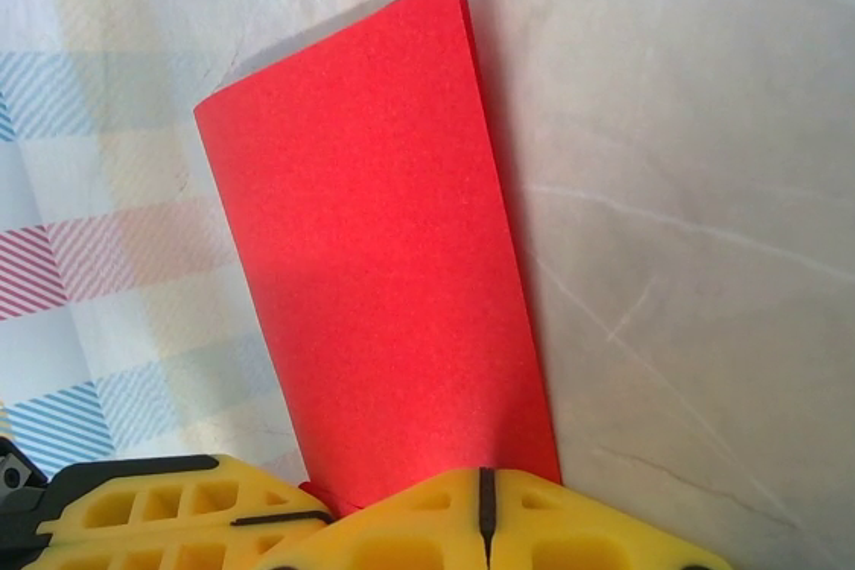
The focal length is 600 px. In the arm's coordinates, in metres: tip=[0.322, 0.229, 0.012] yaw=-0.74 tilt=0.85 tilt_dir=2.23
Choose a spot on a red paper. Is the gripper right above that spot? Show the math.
Red paper: pixel (350, 152)
Going straight down, the gripper lands at: (503, 494)
Offset right in the image: about -0.032 m
Offset up in the image: about 0.051 m
Image right, in the arm's axes = (cos(yaw), sin(yaw)) = (cos(-0.74), sin(-0.74)) = (0.738, -0.674)
Image up, in the arm's axes = (-sin(yaw), cos(yaw)) = (0.674, 0.738)
Move = offset right * image right + offset up * image up = -0.032 * (0.738, -0.674) + 0.051 * (0.674, 0.738) = (0.011, 0.059) m
New position = tip + move = (0.322, 0.229) + (0.011, 0.059) = (0.333, 0.288) m
Length of the move = sqrt(0.011^2 + 0.059^2) = 0.060 m
Lined up (within 0.02 m)? 0.060 >= 0.02, so no
